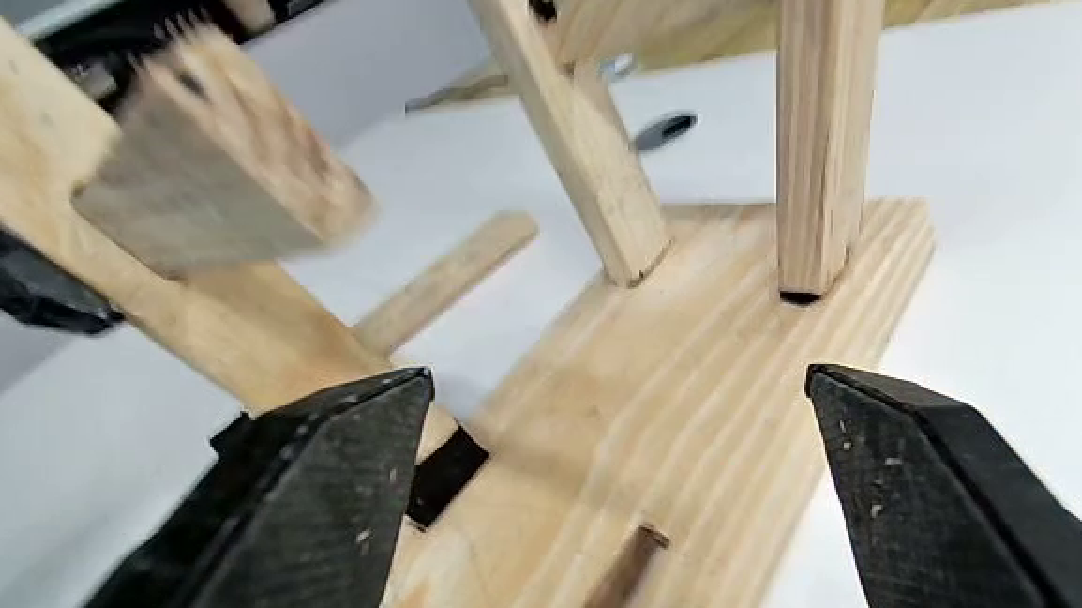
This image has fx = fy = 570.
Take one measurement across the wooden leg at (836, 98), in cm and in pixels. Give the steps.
Physical span ≈ 3.1 cm
Endpoints: (776, 97), (872, 99)
Span in pixels = √((872 - 776)² + (99 - 97)²) = 96 px
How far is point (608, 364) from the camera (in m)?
0.236
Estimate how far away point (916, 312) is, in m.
0.215
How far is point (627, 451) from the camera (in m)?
0.198
